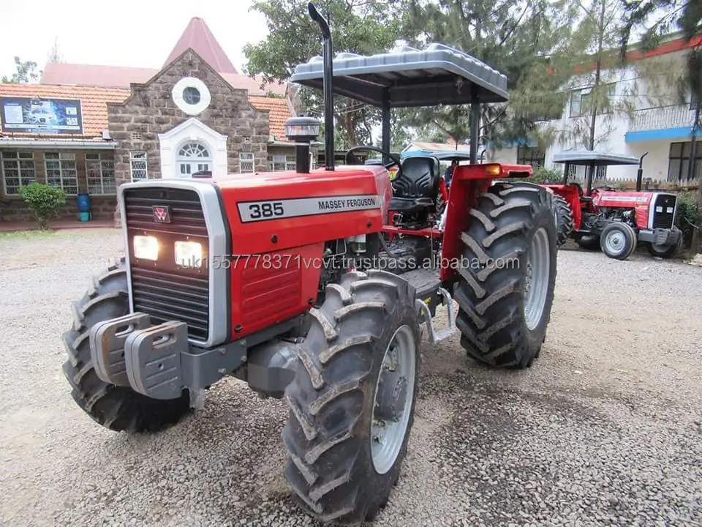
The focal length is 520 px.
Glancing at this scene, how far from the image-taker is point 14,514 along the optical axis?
94.8 inches

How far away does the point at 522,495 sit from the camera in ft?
8.45

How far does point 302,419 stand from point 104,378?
0.91 metres

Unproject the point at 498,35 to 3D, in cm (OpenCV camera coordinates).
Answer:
(425, -657, 1512)

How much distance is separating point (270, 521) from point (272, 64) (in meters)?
18.2

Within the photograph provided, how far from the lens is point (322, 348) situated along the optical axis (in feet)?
7.10

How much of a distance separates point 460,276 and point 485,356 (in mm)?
610

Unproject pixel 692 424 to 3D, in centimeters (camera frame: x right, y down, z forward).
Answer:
(215, 101, 331)

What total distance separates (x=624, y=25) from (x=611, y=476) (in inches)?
449

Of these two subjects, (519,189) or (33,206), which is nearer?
(519,189)

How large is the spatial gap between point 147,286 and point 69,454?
3.72 ft

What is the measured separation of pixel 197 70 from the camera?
1430 centimetres

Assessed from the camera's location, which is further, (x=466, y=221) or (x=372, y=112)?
(x=372, y=112)

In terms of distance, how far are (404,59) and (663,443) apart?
2.75 metres

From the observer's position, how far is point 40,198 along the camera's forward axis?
13.7 m

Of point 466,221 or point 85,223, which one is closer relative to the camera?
point 466,221

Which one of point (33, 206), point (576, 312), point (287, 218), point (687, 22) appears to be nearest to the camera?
point (287, 218)

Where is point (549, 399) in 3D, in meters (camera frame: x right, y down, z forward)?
(1.37, 0.94, 3.62)

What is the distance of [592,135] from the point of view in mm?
15117

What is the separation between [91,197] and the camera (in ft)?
53.2

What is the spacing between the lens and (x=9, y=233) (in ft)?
43.4

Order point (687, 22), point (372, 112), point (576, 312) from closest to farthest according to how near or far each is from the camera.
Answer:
point (576, 312)
point (687, 22)
point (372, 112)

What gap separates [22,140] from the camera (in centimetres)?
1410
